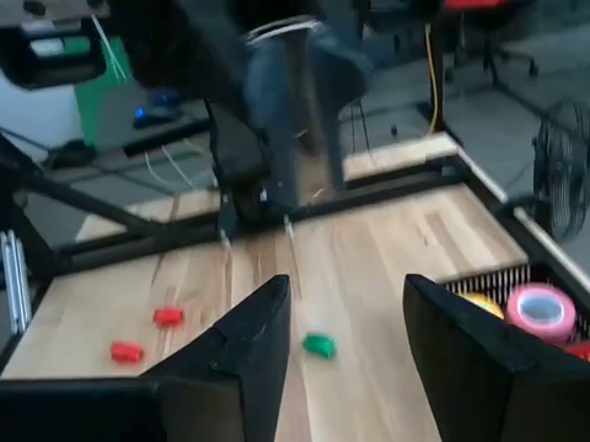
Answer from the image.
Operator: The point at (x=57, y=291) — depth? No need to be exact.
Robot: Approximately 0.67 metres.
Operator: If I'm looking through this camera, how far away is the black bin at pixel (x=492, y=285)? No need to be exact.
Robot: Roughly 0.45 metres from the viewpoint.
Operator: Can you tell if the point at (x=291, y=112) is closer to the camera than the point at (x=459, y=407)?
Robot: no
